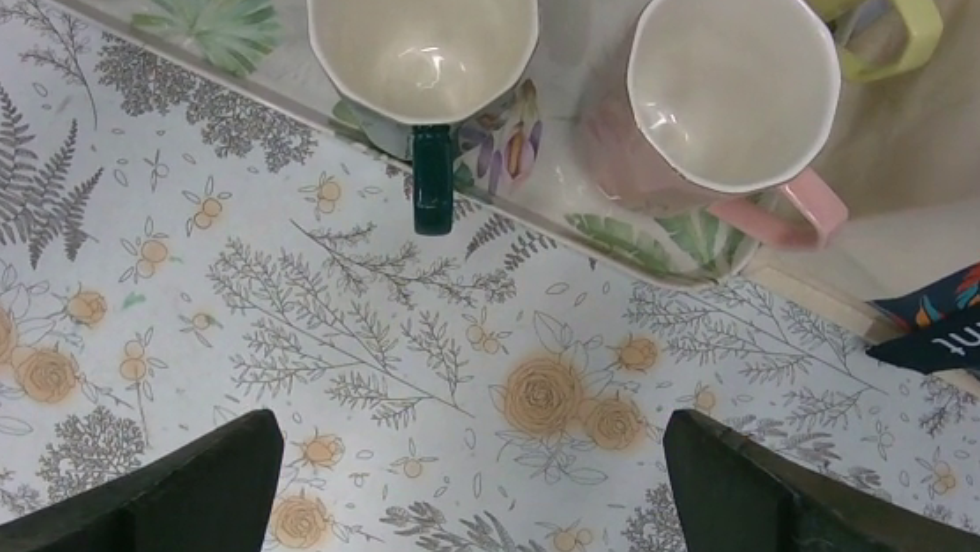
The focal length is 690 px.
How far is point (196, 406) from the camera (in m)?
0.353
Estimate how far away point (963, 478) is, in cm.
38.3
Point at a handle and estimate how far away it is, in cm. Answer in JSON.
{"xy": [430, 140], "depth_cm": 25.7}
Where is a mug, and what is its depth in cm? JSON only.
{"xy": [423, 11], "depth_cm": 31.4}
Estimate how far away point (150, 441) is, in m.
0.351
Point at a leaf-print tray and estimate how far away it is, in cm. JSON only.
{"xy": [219, 11], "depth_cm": 35.0}
